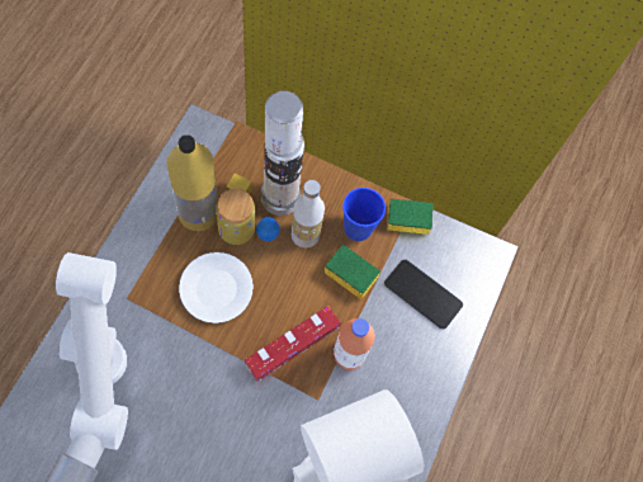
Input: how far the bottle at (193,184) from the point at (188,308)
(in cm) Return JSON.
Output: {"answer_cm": 28}
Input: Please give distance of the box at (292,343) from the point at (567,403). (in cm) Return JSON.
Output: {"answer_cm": 126}
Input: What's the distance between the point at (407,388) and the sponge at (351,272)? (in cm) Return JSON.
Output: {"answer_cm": 25}
